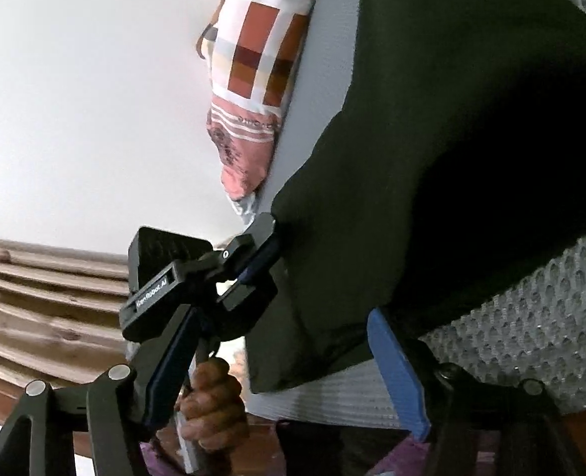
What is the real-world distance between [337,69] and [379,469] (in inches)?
12.43

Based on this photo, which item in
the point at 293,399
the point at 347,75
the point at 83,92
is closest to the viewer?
the point at 347,75

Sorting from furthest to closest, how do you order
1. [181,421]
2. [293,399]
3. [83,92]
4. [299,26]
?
1. [83,92]
2. [299,26]
3. [293,399]
4. [181,421]

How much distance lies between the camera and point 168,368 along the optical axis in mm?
80

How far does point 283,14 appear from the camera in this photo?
361 millimetres

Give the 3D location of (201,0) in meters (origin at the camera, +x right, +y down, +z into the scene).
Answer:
(-0.179, -0.471, 0.461)

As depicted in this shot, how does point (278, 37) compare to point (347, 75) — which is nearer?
point (347, 75)

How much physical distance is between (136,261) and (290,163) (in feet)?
0.876

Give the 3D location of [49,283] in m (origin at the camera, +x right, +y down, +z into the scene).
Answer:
(-1.059, 0.211, 1.031)

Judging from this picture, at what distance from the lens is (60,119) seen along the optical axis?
627mm

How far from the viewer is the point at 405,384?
0.253ft

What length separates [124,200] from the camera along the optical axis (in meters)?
0.933

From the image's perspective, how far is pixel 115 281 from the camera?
115.7 cm

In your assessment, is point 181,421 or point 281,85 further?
point 281,85

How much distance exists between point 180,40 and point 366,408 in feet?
2.299

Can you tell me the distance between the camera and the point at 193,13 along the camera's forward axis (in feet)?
1.581

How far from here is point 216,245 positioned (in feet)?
3.912

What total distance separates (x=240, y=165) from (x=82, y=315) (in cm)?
102.4

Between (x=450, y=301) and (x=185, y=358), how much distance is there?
3.90 inches

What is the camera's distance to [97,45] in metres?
0.491

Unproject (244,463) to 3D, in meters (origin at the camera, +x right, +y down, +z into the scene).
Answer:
(-0.198, 0.977, 1.067)

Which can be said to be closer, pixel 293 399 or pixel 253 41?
pixel 293 399

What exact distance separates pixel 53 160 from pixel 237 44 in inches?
29.43
